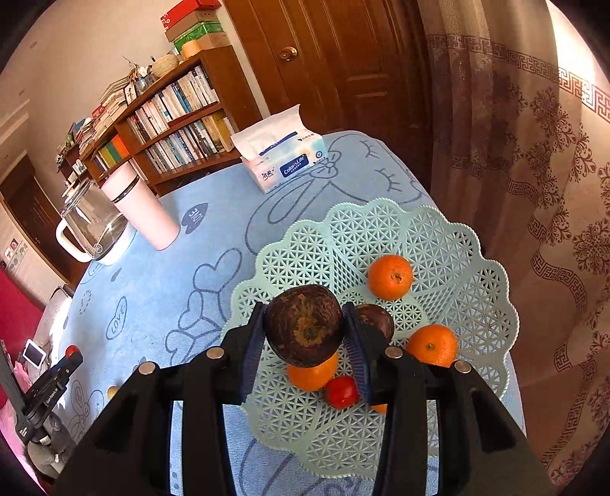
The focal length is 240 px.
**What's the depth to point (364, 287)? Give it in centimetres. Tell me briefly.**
Somewhere near 21.6 centimetres.

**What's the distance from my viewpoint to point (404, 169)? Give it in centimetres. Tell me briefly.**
Point (404, 169) sits about 32.8 centimetres away.

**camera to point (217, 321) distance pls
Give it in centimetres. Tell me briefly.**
It's 24.1 centimetres away.

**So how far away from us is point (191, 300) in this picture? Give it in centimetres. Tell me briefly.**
Around 27.3 centimetres.

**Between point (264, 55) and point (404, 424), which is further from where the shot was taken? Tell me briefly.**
That would be point (264, 55).

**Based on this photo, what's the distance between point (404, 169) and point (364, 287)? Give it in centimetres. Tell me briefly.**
That's roughly 22.2 centimetres.

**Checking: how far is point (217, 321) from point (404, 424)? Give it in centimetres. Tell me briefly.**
About 23.3 centimetres apart.

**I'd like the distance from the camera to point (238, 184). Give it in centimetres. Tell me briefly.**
41.8 centimetres.

